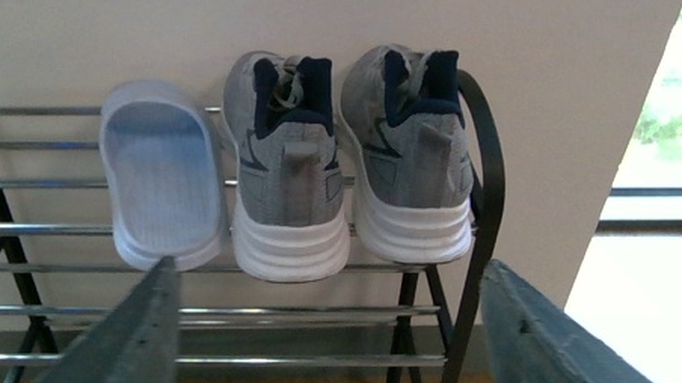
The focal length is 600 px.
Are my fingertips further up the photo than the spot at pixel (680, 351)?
yes
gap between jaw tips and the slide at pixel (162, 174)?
around 15.8 in
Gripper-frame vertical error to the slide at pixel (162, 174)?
down by 7.7 in
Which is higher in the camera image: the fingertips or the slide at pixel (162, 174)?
the slide at pixel (162, 174)
